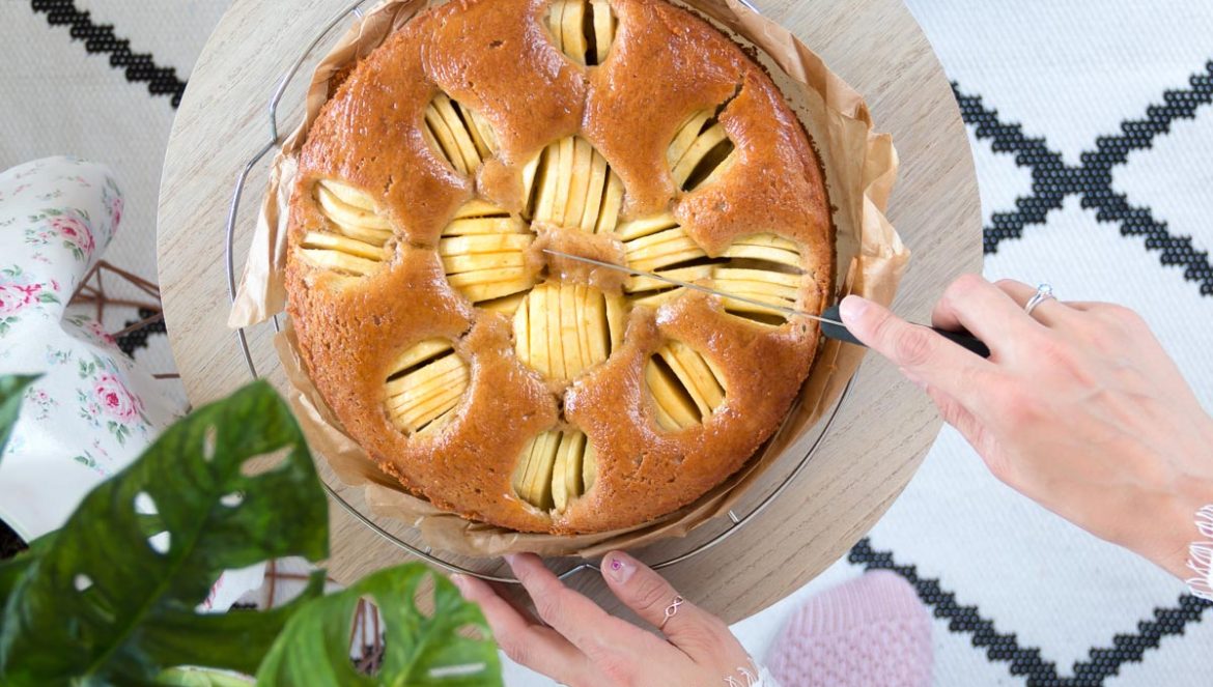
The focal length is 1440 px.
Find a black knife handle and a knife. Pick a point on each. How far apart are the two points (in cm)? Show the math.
Black knife handle: pixel (947, 335), depth ≈ 66.5 cm
Knife: pixel (824, 317), depth ≈ 69.7 cm
Difference in the image plane ≈ 5.2 cm
Depth difference = 69.7 - 66.5 = 3.2 cm
Total distance = sqrt(difference in the image plane^2 + depth difference^2) = sqrt(5.2^2 + 3.2^2) = 6.1 cm
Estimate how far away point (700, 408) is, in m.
0.72
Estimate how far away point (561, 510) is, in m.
0.73
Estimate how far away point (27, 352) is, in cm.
73.4
